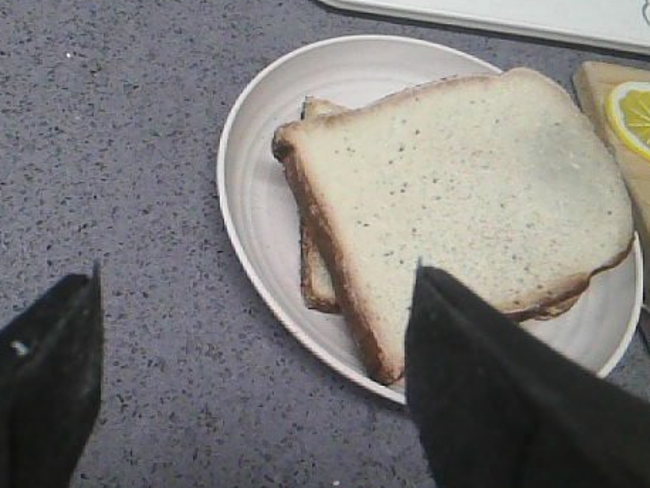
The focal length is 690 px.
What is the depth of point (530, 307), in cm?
27.5
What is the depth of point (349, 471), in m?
0.263
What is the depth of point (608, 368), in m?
0.283
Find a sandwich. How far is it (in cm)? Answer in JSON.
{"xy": [443, 213], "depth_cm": 28.8}
